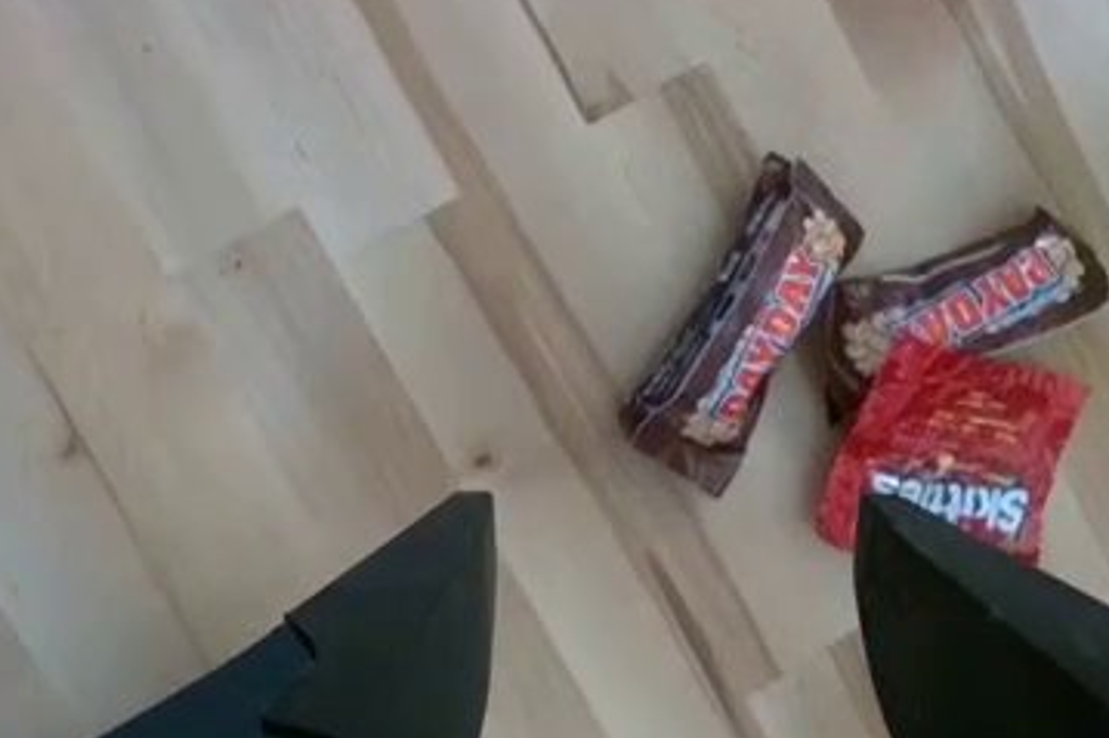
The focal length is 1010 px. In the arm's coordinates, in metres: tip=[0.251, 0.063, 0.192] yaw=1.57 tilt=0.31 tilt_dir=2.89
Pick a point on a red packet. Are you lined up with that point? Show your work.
Red packet: pixel (952, 449)
Spot straight below the gripper: (589, 401)
Gap right in the picture ≈ 0.115 m
Gap up in the picture ≈ -0.016 m
Picture right, in the arm's axes = (cos(yaw), sin(yaw)) = (cos(1.57), sin(1.57)) = (0.001, 1.000)
Picture up, in the arm's axes = (-sin(yaw), cos(yaw)) = (-1.000, 0.001)
Move = gap right × picture right + gap up × picture up = 0.115 × (0.001, 1.000) + (-0.016) × (-1.000, 0.001) = (0.016, 0.115) m
New position = tip + move = (0.251, 0.063) + (0.016, 0.115) = (0.267, 0.178) m
Length of the move = √(0.016² + 0.115²) = 0.116 m
Lined up (within 0.02 m)? 0.116 ≥ 0.02, so no
